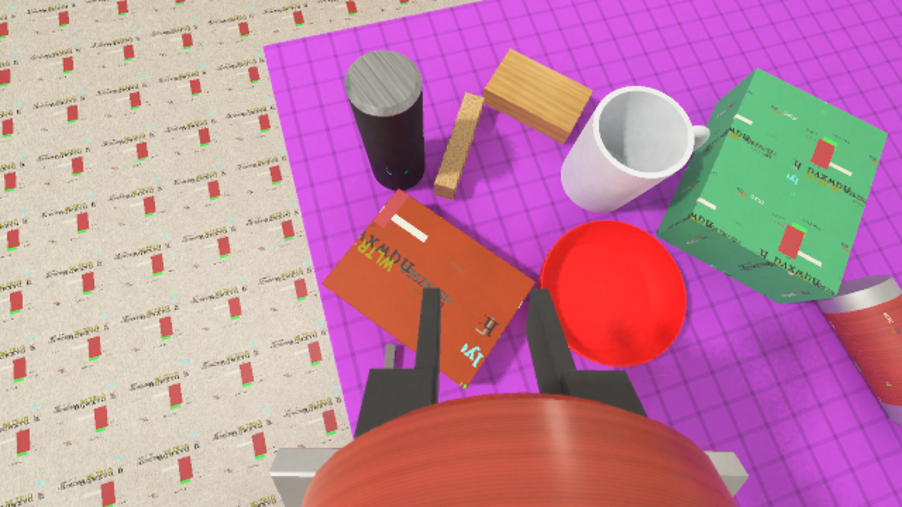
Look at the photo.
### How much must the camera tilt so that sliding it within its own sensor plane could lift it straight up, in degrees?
76

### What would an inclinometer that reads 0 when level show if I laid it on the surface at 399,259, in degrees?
0

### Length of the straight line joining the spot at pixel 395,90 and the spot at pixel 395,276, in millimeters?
141

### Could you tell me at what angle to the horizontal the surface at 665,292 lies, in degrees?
66

